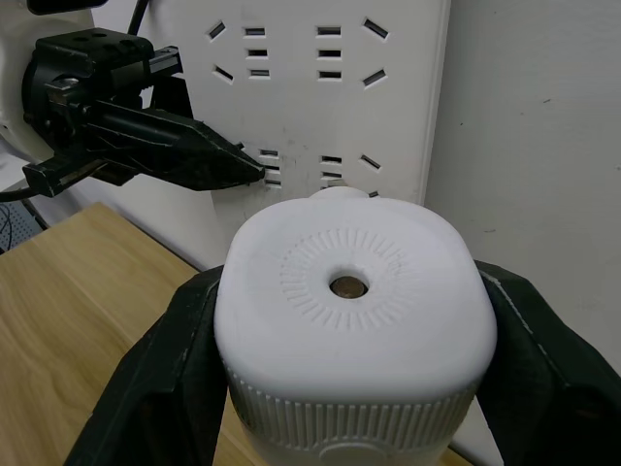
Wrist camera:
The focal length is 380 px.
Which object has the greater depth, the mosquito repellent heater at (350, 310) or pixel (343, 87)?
That's pixel (343, 87).
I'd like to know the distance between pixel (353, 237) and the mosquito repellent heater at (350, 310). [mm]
It's about 20 mm.
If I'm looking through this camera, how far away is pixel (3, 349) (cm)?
Around 38.9 cm.
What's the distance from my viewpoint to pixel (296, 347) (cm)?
I'd estimate 6.6 cm.
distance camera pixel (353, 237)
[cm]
Estimated at 8.7 cm.
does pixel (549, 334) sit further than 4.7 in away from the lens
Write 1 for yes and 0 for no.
0
